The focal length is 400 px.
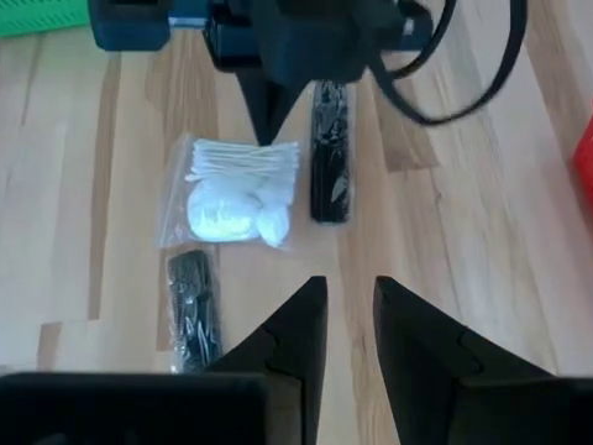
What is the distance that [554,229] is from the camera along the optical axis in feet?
0.905

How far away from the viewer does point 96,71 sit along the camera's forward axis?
1.212 ft

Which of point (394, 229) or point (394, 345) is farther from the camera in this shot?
point (394, 229)

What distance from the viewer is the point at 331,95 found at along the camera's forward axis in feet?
1.083

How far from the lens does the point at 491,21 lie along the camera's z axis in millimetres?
338

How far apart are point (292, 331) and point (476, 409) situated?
0.032 metres

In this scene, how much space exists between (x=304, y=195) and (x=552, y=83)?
22.0 centimetres

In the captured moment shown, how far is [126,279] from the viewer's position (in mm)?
301

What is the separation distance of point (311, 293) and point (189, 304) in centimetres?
21.6

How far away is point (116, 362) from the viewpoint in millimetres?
282

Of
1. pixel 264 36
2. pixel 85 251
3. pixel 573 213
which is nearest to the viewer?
pixel 264 36

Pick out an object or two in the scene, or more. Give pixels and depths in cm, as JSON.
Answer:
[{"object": "white packet", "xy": [236, 192], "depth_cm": 28.9}, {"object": "dark slim packet", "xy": [331, 147], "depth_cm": 31.4}]

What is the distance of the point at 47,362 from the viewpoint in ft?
0.945

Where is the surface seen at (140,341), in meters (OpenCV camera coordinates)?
(-0.109, 0.084, 0.285)

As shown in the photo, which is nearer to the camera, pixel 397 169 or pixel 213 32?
pixel 213 32

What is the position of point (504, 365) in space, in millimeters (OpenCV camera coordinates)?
(32, 22, 59)

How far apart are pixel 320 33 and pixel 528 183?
21.5 cm

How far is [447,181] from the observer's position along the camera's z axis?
29.7 centimetres
